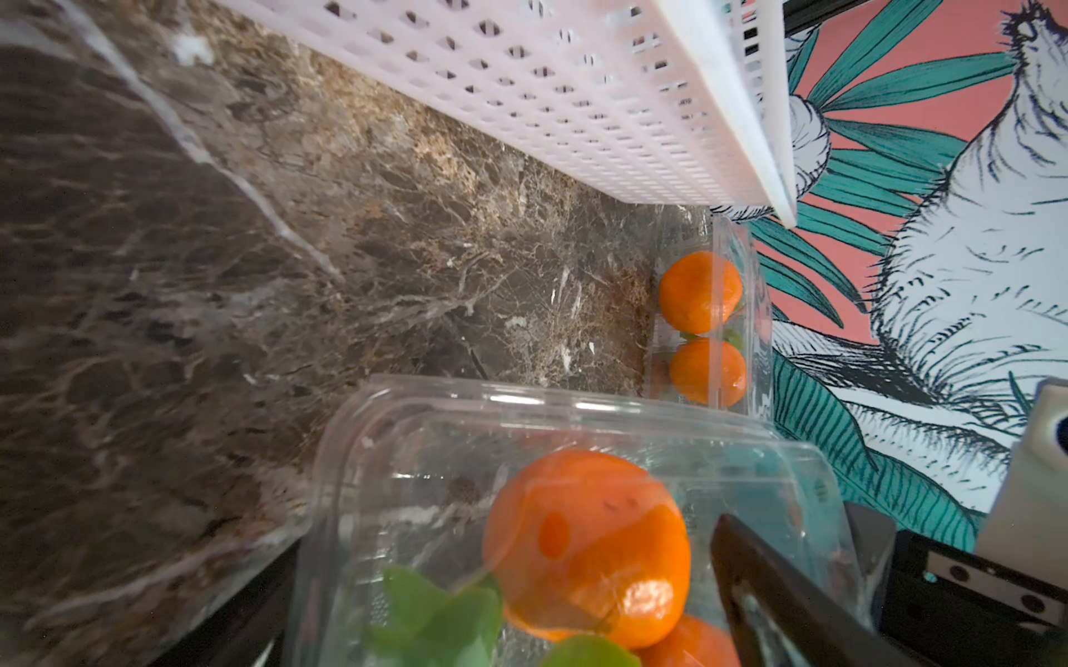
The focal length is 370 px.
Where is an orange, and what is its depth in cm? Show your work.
Location: (695, 313)
Edges: (672, 265), (726, 319)
Span in the image = √((726 - 672)² + (319 - 265)²) = 76 px
Real span ≈ 5.8 cm
Distance = focal length × real span / span in the image = 370 × 5.8 / 76 = 28.2 cm
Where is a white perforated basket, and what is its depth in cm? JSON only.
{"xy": [636, 91], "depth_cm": 10.4}
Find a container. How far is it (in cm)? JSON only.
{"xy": [721, 376], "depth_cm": 28.0}
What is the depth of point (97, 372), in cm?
7.8
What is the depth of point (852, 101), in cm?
46.7
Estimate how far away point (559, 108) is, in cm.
12.5
